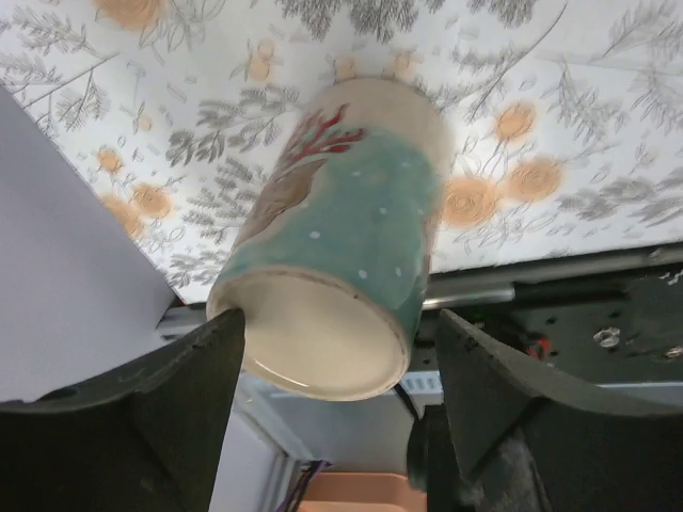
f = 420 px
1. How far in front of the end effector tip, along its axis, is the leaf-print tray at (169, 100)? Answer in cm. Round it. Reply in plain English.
Looks like 15 cm.
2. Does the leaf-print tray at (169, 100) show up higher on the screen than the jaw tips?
Yes.
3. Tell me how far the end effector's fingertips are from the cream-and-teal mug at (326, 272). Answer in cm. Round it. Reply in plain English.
3 cm in a straight line.
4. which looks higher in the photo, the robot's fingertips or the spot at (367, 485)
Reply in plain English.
In the photo, the robot's fingertips appear higher than the spot at (367, 485).
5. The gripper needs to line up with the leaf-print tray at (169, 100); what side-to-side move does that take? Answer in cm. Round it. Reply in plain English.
10 cm to the left, roughly.
